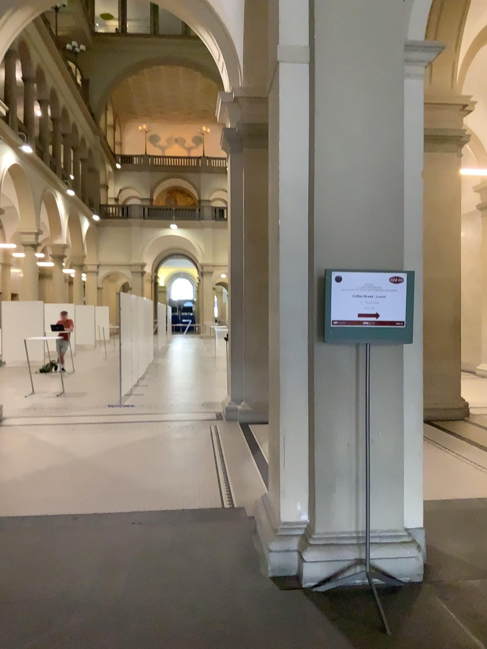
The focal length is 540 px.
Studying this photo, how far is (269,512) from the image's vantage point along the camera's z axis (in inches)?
136

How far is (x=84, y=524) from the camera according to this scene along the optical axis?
3.97 meters

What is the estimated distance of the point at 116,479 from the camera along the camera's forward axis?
4.72m

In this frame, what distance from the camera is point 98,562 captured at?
3.39 metres

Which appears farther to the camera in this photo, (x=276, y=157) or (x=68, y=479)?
(x=68, y=479)

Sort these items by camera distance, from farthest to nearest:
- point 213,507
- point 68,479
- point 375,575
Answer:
point 68,479 > point 213,507 > point 375,575

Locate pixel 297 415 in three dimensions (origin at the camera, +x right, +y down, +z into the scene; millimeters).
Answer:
(331, 600, 3314)

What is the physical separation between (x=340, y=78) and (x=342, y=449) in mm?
2190

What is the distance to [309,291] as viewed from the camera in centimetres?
324

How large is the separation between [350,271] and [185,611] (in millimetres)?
2061

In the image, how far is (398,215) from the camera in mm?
3334

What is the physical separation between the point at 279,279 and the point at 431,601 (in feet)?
6.53

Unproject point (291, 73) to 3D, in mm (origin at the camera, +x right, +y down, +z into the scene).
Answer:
(301, -1493, 3326)

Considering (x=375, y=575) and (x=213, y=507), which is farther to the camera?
(x=213, y=507)

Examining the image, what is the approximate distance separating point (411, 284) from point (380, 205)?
0.53 m

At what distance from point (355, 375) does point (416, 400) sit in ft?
1.77

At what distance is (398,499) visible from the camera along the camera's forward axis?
3357mm

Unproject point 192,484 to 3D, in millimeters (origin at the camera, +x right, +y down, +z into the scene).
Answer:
(-428, 1438, 4684)

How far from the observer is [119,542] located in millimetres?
3678

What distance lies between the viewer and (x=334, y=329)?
117 inches

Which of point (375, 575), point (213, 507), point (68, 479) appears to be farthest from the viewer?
point (68, 479)

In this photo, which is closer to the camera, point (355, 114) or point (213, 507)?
point (355, 114)

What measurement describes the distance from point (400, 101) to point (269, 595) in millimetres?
2993
